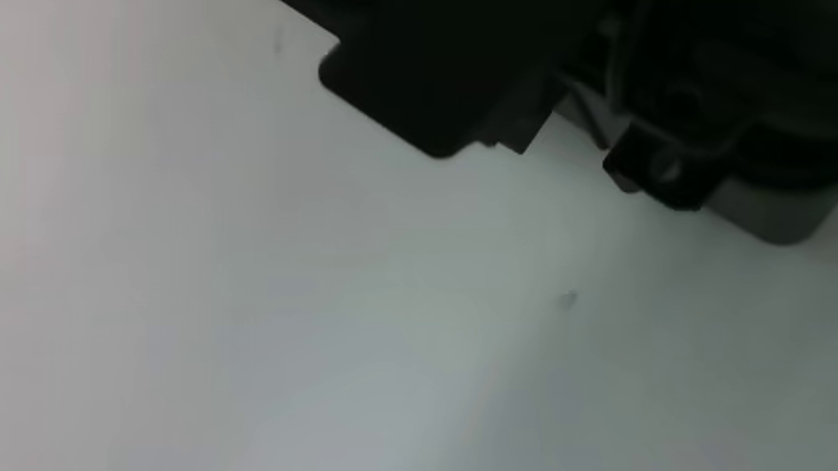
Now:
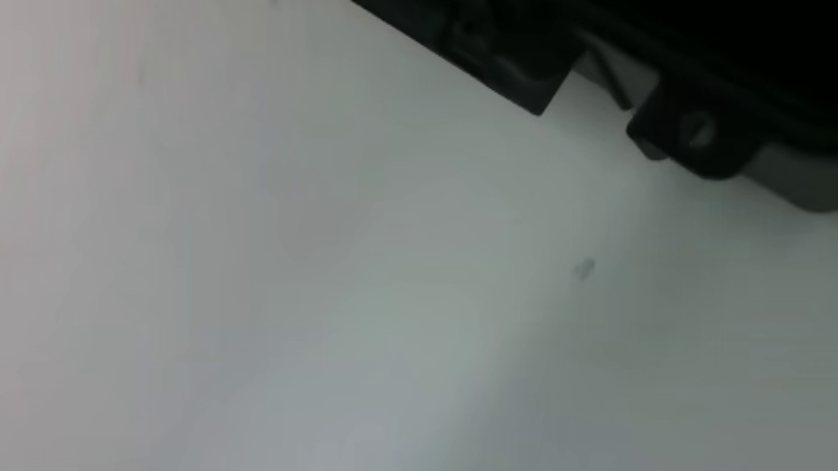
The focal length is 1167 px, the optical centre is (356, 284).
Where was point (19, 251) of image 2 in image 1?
[34, 277]
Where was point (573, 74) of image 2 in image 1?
[554, 115]
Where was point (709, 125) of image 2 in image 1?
[676, 162]
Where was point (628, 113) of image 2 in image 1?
[604, 152]
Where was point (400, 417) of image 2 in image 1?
[395, 433]
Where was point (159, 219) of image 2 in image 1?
[168, 247]
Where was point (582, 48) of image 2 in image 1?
[564, 90]
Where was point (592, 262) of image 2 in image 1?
[575, 288]
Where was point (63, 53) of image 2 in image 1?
[78, 91]
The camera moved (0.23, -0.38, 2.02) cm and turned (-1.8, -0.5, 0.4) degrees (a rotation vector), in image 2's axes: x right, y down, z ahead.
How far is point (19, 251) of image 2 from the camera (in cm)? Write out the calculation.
In image 1: (34, 277)
Lens distortion: small
Corrected for the turn = (34, 277) rotated by (1.8, 0.5, -0.4) degrees = (45, 243)
Parallax in x = 45 - 19 = 26 px
Pixels from centre = 45 - 356 = -311 px
Depth = (focal length · move right - pixels from centre · move ahead) / parallax = (1167 · 0.23 - (-311) · 2.02) / 26 = (268.41 - (-628.22)) / 26 = 896.63 / 26 = 34.5 cm
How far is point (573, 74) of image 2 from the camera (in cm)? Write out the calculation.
In image 1: (554, 115)
Lens distortion: small
Corrected for the turn = (554, 115) rotated by (1.8, 0.5, -0.4) degrees = (564, 76)
Parallax in x = 564 - 573 = -9 px, too small to triangulate
Estimated depth ≈ 29.6 cm
